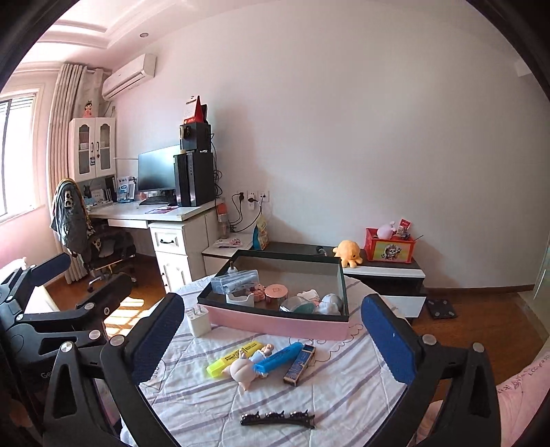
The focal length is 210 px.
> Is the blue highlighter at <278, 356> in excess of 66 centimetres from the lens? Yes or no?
no
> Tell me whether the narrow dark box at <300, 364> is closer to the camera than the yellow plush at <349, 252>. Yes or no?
yes
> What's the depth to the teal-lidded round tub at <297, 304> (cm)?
Looks like 36.5 centimetres.
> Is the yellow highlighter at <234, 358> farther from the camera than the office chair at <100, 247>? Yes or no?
no
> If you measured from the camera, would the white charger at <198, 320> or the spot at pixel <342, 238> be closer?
The white charger at <198, 320> sits closer.
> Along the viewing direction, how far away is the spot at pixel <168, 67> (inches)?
Approximately 54.5 inches.
